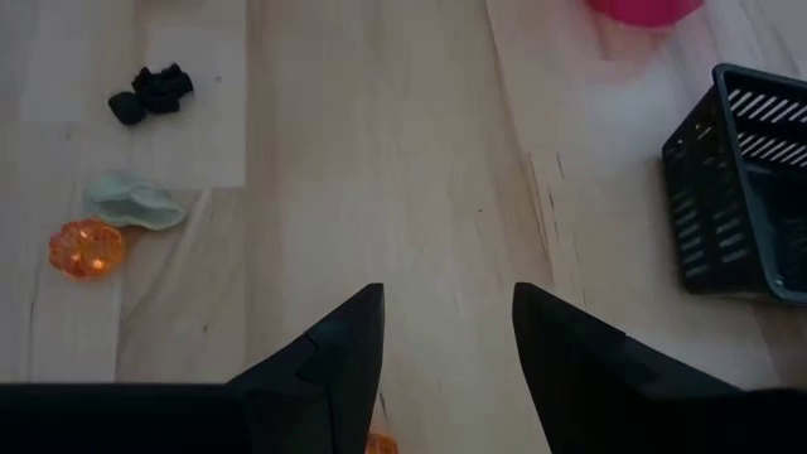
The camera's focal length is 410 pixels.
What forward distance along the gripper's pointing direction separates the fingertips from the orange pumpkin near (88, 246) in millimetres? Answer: about 46 mm
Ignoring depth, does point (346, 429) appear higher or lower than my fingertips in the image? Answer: lower
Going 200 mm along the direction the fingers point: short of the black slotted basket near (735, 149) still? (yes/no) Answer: no
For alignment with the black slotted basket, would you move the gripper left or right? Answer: right
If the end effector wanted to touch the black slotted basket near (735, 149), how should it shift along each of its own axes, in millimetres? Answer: 132 mm to the right, 26 mm up, 83 mm forward
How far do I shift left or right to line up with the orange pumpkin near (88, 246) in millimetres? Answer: 132 mm to the left
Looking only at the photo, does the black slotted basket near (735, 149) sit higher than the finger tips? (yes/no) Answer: yes
